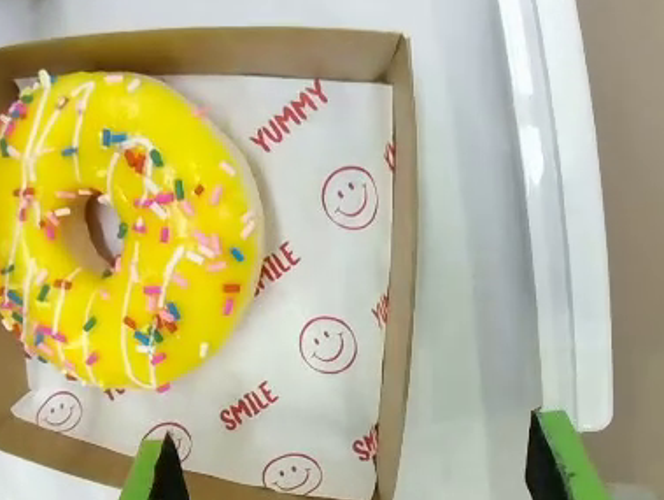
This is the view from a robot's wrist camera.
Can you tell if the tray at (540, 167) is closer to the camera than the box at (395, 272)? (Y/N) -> Y
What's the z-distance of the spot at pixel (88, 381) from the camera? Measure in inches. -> around 7.0 in
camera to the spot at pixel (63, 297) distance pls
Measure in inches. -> around 6.6 in
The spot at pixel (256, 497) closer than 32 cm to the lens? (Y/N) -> Y
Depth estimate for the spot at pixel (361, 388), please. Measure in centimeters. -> around 18.9 cm
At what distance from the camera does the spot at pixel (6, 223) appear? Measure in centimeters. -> around 16.7 cm
